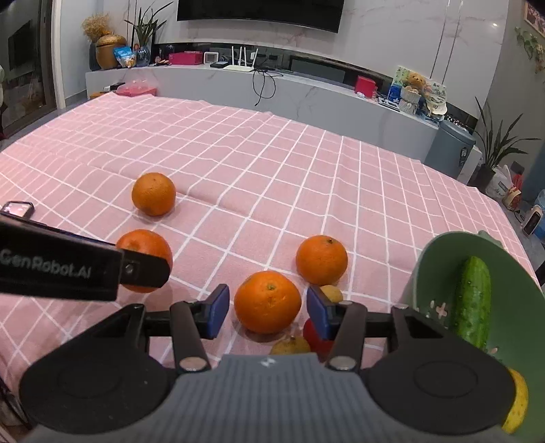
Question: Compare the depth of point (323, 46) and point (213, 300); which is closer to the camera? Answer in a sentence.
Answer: Point (213, 300) is closer.

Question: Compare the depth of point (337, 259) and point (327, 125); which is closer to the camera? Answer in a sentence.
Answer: Point (337, 259) is closer.

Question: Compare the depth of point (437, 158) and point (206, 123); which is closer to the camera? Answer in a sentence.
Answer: Point (206, 123) is closer.

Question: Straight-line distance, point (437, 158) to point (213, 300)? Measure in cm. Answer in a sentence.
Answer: I'd say 158.4 cm.

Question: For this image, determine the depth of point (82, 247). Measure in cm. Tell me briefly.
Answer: 6.5 cm, roughly.

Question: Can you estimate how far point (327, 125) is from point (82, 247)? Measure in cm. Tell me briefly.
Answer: Around 165.6 cm.

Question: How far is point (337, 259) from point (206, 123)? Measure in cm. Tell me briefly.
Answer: Around 37.3 cm, point to point.

